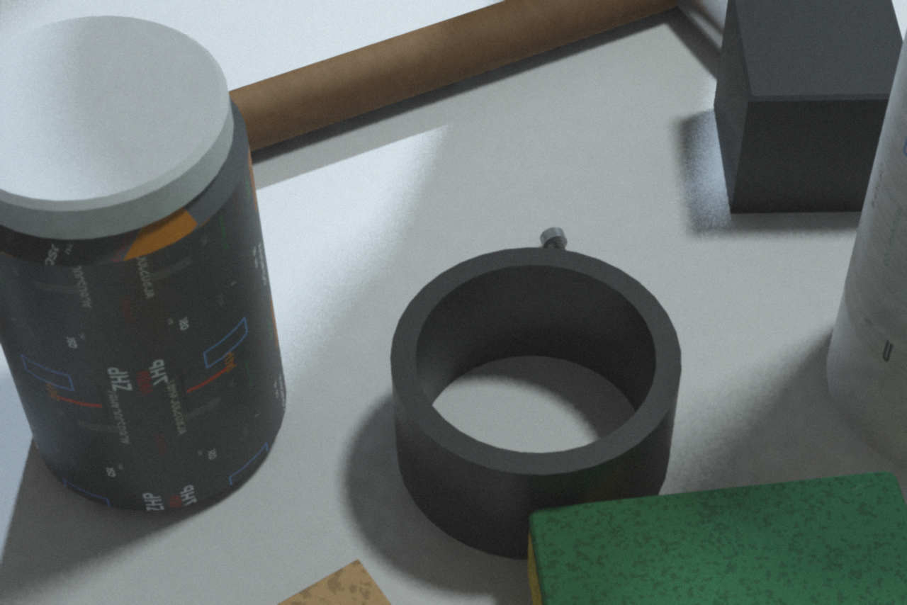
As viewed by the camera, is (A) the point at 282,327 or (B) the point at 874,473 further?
(A) the point at 282,327

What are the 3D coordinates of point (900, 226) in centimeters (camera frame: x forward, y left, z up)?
(49.5, -13.2, 2.2)

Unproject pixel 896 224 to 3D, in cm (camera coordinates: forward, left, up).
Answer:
(49.7, -13.1, 2.3)

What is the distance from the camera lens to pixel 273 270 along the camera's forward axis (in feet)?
2.03

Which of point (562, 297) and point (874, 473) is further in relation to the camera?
point (562, 297)

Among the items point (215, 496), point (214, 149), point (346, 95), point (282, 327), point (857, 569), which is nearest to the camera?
point (214, 149)

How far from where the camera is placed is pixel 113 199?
444mm

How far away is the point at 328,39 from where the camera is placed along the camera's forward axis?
0.70 meters

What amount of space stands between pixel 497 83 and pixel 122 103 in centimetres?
24.6

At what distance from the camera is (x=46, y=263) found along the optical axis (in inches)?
17.91

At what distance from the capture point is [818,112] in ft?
1.95

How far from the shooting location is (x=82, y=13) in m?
0.72

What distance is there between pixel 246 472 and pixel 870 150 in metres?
0.25

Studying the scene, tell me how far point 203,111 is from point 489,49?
0.23 m

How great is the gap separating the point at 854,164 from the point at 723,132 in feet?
0.18

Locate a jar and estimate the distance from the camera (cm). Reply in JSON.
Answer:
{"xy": [133, 264], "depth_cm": 45.8}

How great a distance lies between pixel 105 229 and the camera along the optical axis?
450 mm

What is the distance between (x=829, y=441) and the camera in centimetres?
56.5
